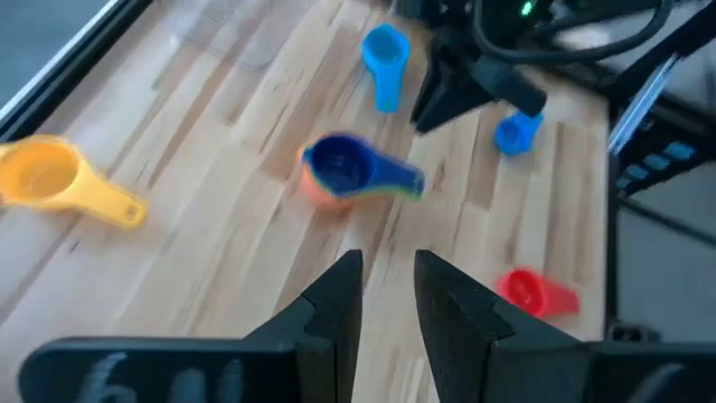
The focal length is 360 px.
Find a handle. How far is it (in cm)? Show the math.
Location: (107, 202)
Endpoints: (105, 219), (119, 186)
Size in the image = sqrt((119 - 105)^2 + (219 - 186)^2) = 36 px
Real size ≈ 3.5 cm
Depth = focal length * real size / size in the image = 360 * 3.5 / 36 = 35.0 cm
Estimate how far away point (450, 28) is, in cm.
32.9
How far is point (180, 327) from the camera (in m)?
0.362
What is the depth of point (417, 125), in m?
0.358
